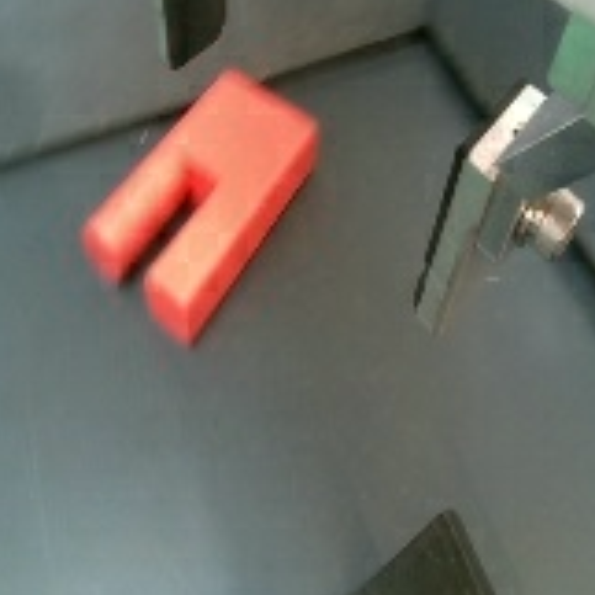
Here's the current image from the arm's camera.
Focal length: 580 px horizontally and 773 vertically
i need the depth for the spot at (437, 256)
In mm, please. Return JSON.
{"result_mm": 127}

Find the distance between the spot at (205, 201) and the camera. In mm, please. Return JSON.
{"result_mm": 256}

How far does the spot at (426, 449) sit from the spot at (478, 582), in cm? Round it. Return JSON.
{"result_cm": 6}

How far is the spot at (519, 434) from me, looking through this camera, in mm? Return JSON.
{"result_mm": 240}

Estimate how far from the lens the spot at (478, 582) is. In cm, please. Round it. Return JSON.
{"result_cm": 18}

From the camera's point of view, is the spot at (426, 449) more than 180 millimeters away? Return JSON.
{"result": true}

